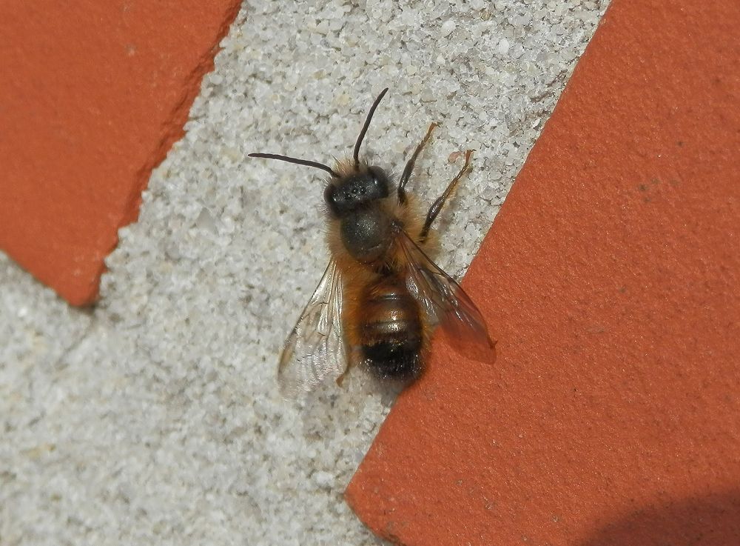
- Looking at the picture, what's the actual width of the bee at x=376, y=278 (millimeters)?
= 7
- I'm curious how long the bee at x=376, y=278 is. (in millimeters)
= 13
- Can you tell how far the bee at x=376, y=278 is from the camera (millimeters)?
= 49
